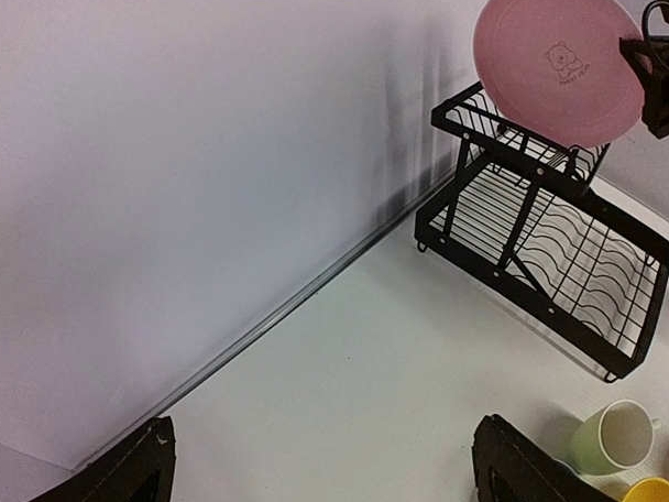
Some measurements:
Query: Going by the picture alone, is the pink plate located at (554, 71) up or down from the dish rack located at (519, 219)? One word.
Result: up
Query: Would the pink plate located at (554, 71) have to move left to line up with the gripper?
Result: yep
Query: Quick check: is the dish rack located at (519, 219) to the right of the end effector?
Result: yep
Query: Will the fingertips go beyond the dish rack located at (519, 219) if the gripper is pushed forward 54 centimetres?
Result: yep
